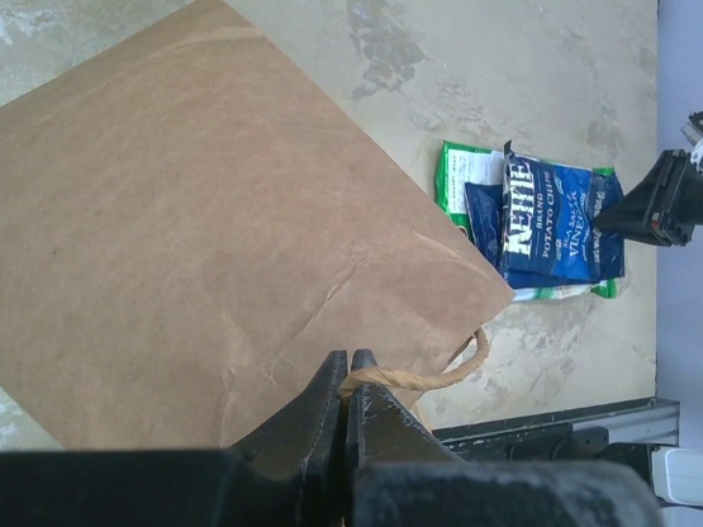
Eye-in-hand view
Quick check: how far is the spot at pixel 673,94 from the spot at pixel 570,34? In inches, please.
roughly 10.3 in
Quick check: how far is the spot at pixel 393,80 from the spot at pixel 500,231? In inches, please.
roughly 8.2 in
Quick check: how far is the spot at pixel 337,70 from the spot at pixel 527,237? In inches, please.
roughly 11.1 in
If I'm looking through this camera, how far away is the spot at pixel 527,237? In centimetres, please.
roughly 56.5 cm
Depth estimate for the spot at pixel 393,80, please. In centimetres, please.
roughly 55.3 cm
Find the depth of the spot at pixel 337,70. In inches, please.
roughly 20.5 in
